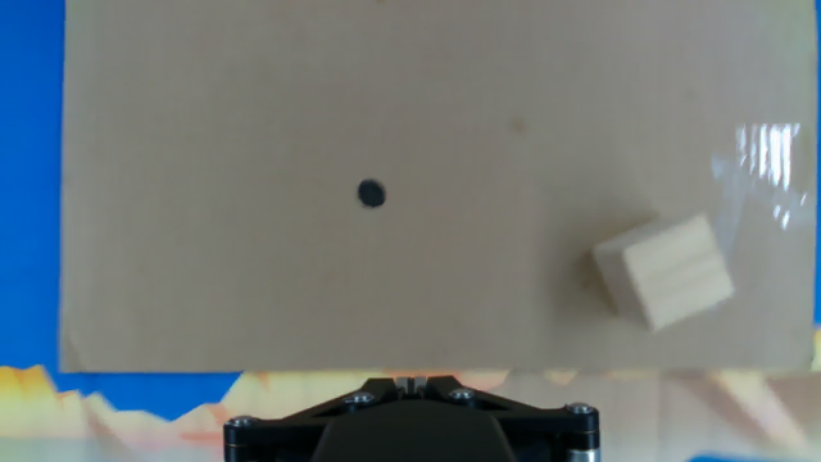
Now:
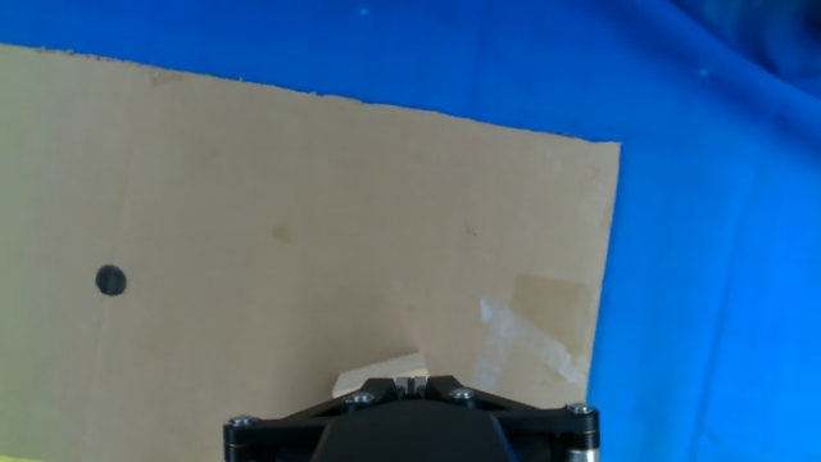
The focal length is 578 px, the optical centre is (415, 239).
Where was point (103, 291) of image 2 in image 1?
[366, 204]
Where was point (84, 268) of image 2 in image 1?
[344, 186]
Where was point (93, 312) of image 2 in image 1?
[360, 225]
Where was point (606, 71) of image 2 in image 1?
out of view
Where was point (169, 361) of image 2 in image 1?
[437, 258]
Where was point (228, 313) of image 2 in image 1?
[481, 207]
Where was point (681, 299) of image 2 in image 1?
out of view
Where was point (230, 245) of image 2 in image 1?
[471, 144]
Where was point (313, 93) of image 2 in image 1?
out of view
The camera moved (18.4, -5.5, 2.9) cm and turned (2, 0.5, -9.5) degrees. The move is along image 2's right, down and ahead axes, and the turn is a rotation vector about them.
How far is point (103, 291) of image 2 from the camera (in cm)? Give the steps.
In image 1: (366, 204)
Lens distortion: small
With the camera's turn undone = (366, 204) rotated by (-2, -0.5, 9.5) degrees = (366, 216)
Shift in x = 366 - 103 = 263 px
Pixels from centre = 366 - 415 = -49 px
Depth = (focal length * move right - pixels from centre * move ahead) / shift = (578 * 18.4 - (-49) * 2.9) / 263 = (10635.2 - (-142.1)) / 263 = 10777.3 / 263 = 41.0 cm
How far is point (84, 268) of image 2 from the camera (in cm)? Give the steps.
In image 1: (344, 186)
Lens distortion: small
With the camera's turn undone = (344, 186) rotated by (-2, -0.5, 9.5) degrees = (347, 195)
Shift in x = 347 - 84 = 263 px
Pixels from centre = 347 - 415 = -68 px
Depth = (focal length * move right - pixels from centre * move ahead) / shift = (578 * 18.4 - (-68) * 2.9) / 263 = (10635.2 - (-197.2)) / 263 = 10832.4 / 263 = 41.2 cm
